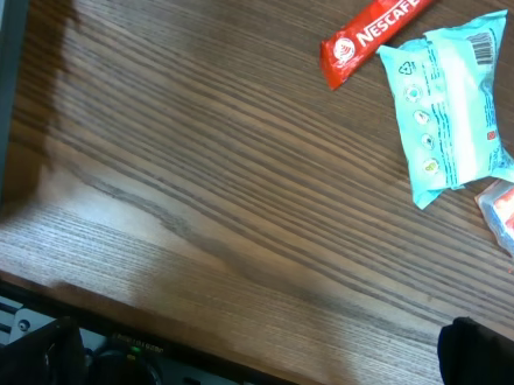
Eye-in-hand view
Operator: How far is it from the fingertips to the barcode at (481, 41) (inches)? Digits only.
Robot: 9.8
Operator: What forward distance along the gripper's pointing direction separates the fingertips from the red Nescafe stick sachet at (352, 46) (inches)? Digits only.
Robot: 8.5
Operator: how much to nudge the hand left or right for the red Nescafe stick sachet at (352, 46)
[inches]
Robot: right by 2.4
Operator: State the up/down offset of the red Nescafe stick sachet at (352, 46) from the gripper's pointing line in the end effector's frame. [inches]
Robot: up by 2.2
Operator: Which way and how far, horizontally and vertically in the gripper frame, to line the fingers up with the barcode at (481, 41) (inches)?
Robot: right by 5.5 and up by 2.3
